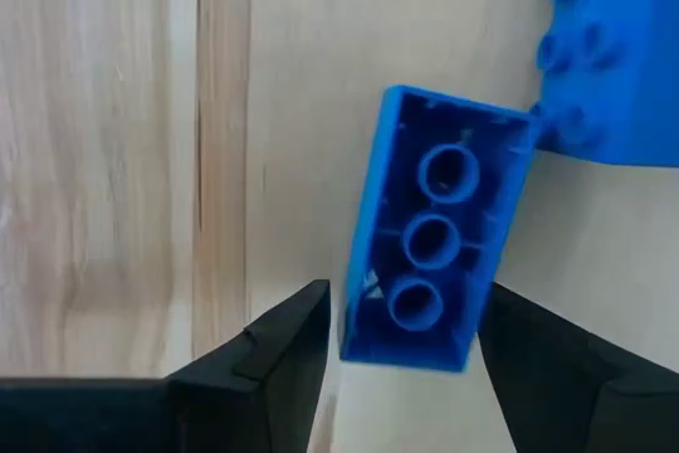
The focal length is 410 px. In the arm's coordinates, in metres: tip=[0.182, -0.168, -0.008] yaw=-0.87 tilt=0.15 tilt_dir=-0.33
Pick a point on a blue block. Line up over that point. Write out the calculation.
Blue block: pixel (429, 233)
Spot straight below the gripper: (410, 301)
Error right in the image ≈ 0.002 m
Error up in the image ≈ 0.021 m
Image right, in the arm's axes = (cos(yaw), sin(yaw)) = (cos(-0.87), sin(-0.87)) = (0.645, -0.764)
Image up, in the arm's axes = (-sin(yaw), cos(yaw)) = (0.764, 0.645)
Move = error right × image right + error up × image up = 0.002 × (0.645, -0.764) + 0.021 × (0.764, 0.645) = (0.017, 0.012) m
Goal = tip + move = (0.182, -0.168) + (0.017, 0.012) = (0.199, -0.156) m
Length of the move = √(0.017² + 0.012²) = 0.021 m
Lined up already (within 0.02 m)? 0.021 ≥ 0.02, so no
